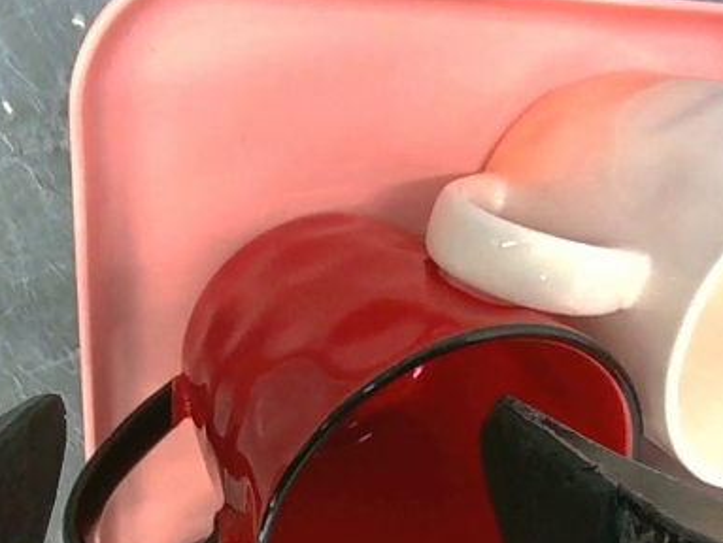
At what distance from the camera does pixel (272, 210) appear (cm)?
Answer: approx. 20.0 cm
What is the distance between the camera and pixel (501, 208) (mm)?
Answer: approx. 193 mm
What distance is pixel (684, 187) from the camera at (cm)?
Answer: approx. 16.0 cm
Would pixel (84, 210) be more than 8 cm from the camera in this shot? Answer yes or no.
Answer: yes
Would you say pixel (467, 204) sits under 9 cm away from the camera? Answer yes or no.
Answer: no
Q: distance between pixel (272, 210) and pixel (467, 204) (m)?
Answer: approx. 0.066 m
